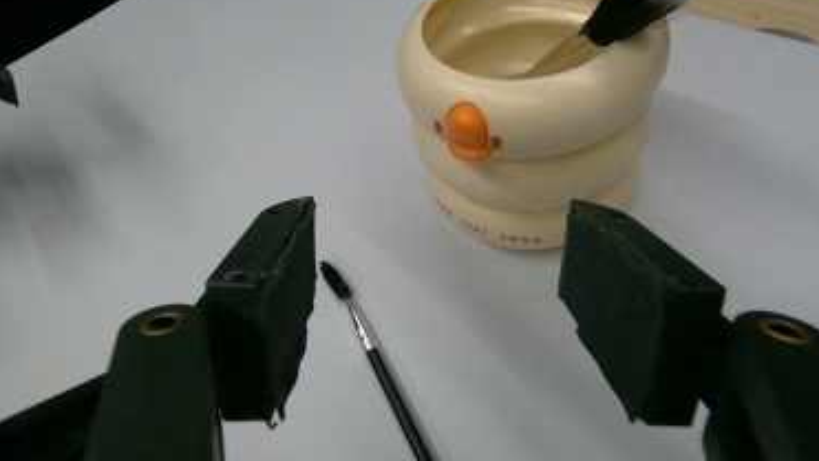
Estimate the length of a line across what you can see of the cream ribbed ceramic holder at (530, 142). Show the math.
Physical span ≈ 10.2 cm
Edges: (397, 63), (648, 131)
Span in pixels = √((648 − 397)² + (131 − 63)²) = 260 px
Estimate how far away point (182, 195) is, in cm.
31.5
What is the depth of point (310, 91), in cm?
34.8
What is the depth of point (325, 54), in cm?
37.2
